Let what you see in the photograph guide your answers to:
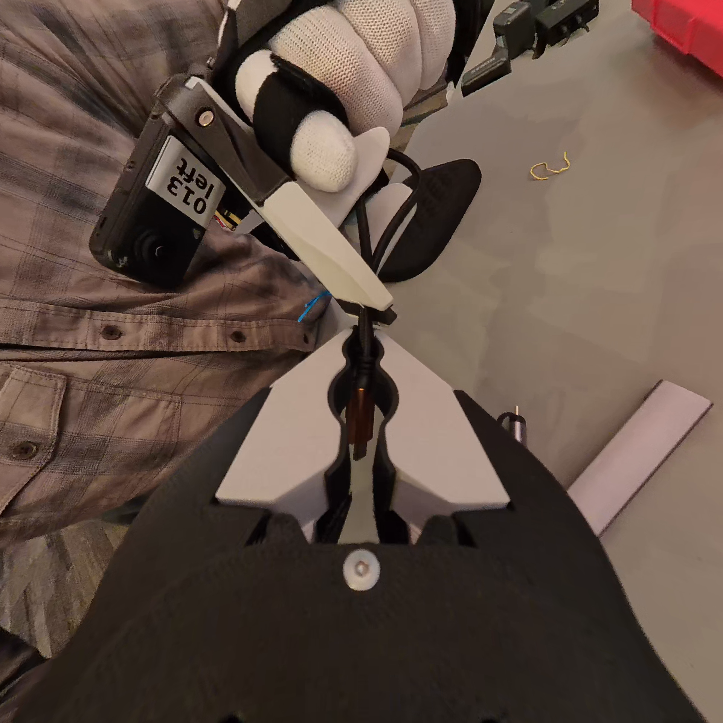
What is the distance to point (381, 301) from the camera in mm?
109

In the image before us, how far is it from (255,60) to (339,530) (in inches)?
10.30

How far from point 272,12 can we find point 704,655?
284 millimetres

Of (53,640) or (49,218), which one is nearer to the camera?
(49,218)

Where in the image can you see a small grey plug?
(514, 426)

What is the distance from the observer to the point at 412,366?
10.5 cm

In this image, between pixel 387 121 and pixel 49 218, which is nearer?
pixel 387 121

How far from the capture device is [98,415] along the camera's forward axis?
0.775ft

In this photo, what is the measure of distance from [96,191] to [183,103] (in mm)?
205

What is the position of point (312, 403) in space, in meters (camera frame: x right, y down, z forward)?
(-0.014, 0.012, 0.089)

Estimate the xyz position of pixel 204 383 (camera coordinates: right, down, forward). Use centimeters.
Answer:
(-14.1, 2.0, 27.2)

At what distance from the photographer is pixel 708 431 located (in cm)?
14.7

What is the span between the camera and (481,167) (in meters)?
0.364

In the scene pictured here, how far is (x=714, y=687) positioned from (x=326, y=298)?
388 millimetres

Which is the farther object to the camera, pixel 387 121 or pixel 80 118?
pixel 80 118

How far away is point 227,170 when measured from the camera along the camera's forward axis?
0.108 metres

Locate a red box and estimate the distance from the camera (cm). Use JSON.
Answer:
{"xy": [681, 31], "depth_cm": 24.7}

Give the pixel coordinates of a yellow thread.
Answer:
(547, 168)

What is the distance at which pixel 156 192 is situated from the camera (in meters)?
0.160

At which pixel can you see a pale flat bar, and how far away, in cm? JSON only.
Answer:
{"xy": [633, 450], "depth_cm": 15.0}

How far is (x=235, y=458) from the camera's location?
0.072 m
